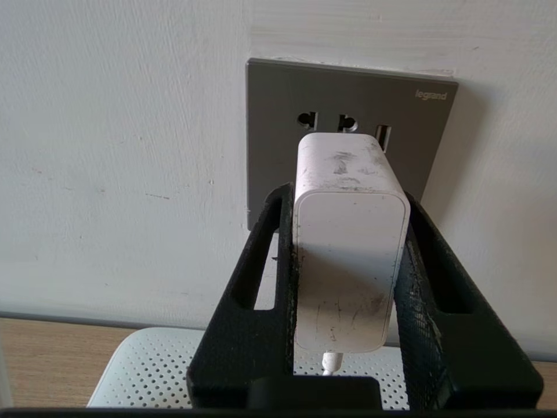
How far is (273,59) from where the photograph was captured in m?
0.162

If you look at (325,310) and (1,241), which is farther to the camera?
(1,241)

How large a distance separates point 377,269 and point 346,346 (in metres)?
0.031

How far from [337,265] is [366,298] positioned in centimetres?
1.5

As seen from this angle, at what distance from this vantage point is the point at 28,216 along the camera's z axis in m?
0.223

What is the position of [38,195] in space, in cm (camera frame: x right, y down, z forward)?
(-13.0, -0.7, 21.5)

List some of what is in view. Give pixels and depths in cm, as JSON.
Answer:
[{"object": "small white rounded cube-shaped adapter", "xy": [350, 244], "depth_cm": 9.7}, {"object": "dark grey square wall socket", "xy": [351, 110], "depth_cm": 16.1}]

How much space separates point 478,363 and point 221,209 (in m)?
0.163

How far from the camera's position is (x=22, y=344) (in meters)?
0.247

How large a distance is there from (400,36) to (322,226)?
10.3 centimetres

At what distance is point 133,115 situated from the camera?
0.185m

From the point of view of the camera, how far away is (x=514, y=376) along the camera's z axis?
0.200 feet

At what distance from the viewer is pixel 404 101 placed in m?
0.157

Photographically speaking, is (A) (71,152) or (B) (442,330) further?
(A) (71,152)

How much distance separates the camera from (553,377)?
0.818 feet

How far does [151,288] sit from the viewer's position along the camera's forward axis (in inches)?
9.79

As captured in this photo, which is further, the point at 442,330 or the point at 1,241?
the point at 1,241

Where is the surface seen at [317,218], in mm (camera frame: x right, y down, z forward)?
(10, 2, 94)
